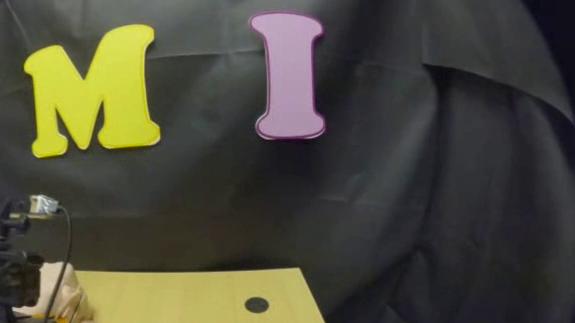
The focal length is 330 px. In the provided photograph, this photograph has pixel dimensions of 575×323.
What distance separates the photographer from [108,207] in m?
0.71

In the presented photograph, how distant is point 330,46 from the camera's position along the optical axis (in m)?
0.77

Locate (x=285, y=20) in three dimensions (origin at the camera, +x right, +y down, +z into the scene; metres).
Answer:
(0.020, -0.379, 0.722)

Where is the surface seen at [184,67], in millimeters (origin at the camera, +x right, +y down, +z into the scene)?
(-207, -245, 691)

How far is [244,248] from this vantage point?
0.80 m

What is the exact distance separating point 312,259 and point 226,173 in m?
0.35

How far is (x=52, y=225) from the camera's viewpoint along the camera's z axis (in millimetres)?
689

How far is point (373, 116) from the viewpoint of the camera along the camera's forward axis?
838 mm

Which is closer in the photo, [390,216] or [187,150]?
[187,150]

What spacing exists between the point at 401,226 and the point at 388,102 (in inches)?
15.53

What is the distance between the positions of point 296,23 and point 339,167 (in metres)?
0.41

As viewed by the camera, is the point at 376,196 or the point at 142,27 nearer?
the point at 142,27

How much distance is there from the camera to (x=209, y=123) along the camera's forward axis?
28.19 inches

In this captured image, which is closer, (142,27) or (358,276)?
(142,27)

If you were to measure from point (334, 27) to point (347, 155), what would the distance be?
36.4 cm

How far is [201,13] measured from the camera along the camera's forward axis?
26.79 inches

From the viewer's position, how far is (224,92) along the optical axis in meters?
0.71

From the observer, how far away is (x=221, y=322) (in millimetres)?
621

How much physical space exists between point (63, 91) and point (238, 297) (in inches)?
27.84

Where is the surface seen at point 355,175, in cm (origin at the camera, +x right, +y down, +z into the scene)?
(17.6, 3.3, 84.6)

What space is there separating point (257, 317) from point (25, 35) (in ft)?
3.25
